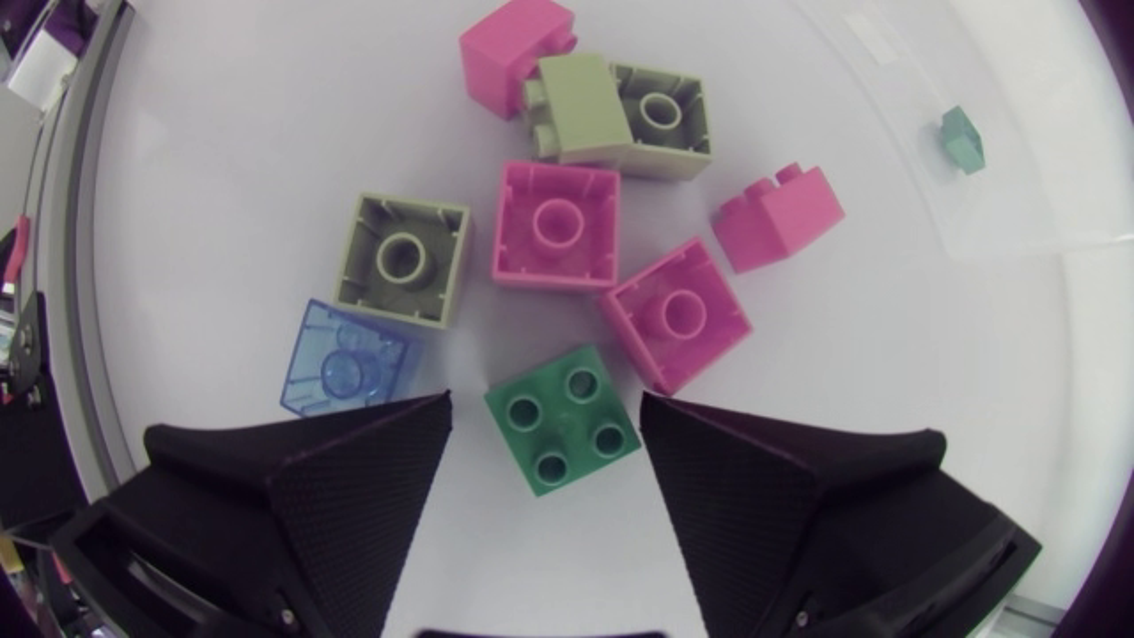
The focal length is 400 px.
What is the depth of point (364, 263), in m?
0.100
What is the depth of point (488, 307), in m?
0.119
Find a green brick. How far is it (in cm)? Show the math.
Position in the image: (557, 408)
Endpoints: (509, 446), (616, 395)
Span in pixels = √((616 - 509)² + (446 - 395)²) = 119 px
True span ≈ 3.1 cm
Depth = focal length · true span / span in pixels = 400 · 3.1 / 119 = 10.4 cm
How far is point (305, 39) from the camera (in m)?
0.125
